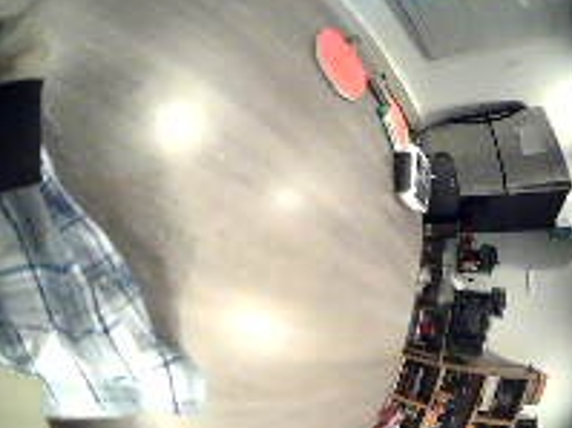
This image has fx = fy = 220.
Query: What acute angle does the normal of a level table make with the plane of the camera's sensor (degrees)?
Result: Approx. 48°.
